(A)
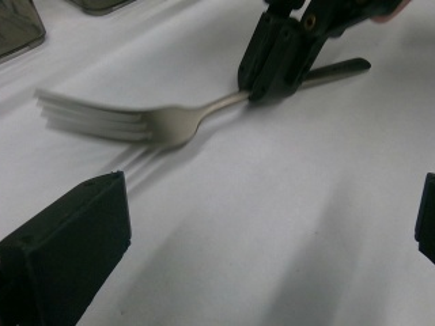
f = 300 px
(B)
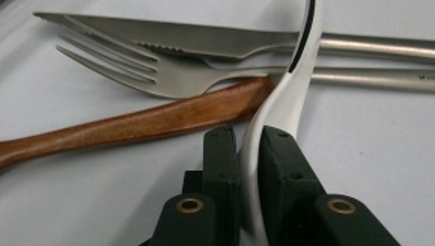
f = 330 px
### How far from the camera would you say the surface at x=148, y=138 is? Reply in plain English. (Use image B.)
Judging by eye, the surface at x=148, y=138 is 129 millimeters from the camera.

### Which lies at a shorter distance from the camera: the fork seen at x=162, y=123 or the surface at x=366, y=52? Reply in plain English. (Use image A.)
Of the fork seen at x=162, y=123 and the surface at x=366, y=52, the one in front from the camera's view is the fork seen at x=162, y=123.

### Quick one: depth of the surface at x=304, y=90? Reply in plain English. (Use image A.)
The estimated depth of the surface at x=304, y=90 from the camera is 176 millimeters.

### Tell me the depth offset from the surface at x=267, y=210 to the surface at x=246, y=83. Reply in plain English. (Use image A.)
The surface at x=246, y=83 sits deeper in the scene than the surface at x=267, y=210, by 22 millimeters.

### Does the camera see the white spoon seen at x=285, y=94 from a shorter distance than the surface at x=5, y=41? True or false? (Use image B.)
true

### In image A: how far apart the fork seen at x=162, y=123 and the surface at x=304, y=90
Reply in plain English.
The segment joining the fork seen at x=162, y=123 and the surface at x=304, y=90 has a length of 89 millimeters.

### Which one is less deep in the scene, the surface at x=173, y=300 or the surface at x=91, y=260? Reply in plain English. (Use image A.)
Between the surface at x=91, y=260 and the surface at x=173, y=300, the nearer to the camera turns out to be the surface at x=91, y=260.

